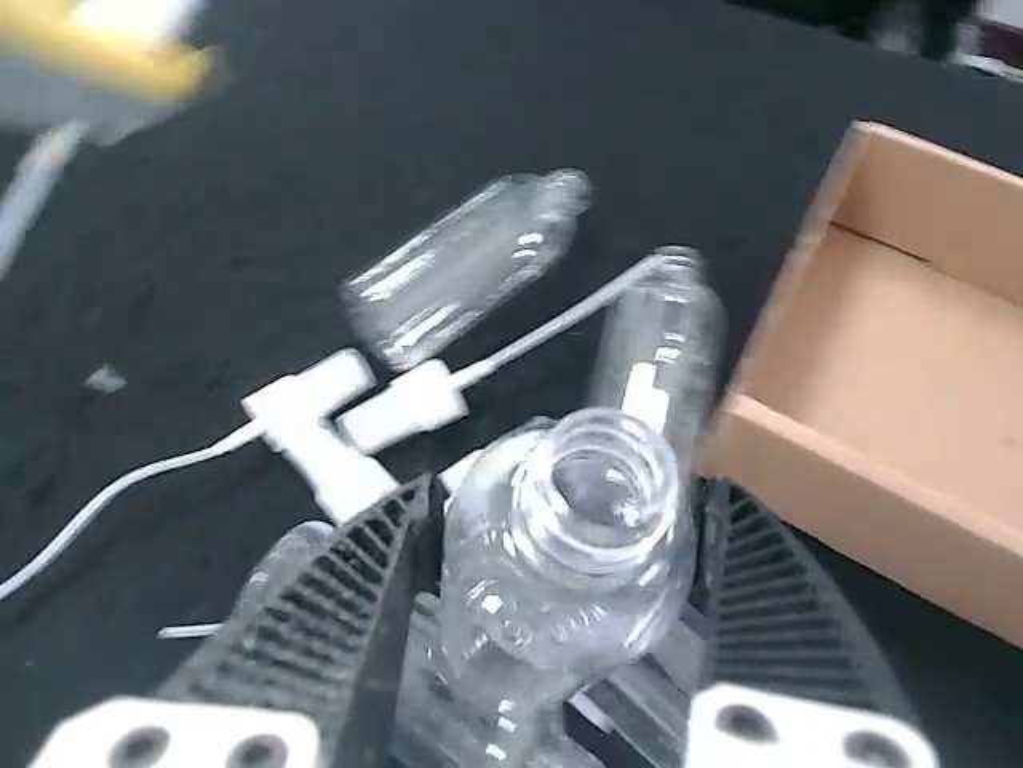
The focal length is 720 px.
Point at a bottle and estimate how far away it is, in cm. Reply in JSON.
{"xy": [421, 296], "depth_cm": 27.1}
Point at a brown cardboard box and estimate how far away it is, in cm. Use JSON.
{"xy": [871, 415], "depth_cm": 27.7}
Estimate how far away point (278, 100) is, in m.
0.36
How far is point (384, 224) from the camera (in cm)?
32.1
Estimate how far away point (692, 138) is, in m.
0.35
